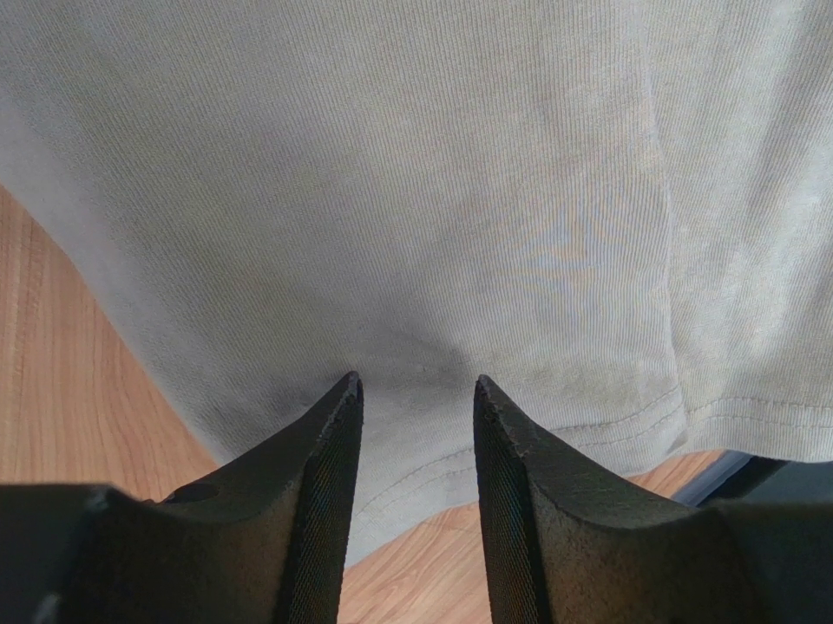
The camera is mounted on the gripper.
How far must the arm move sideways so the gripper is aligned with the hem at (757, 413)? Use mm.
Should be 113 millimeters right.

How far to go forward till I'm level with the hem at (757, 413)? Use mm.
Looks like 15 millimeters.

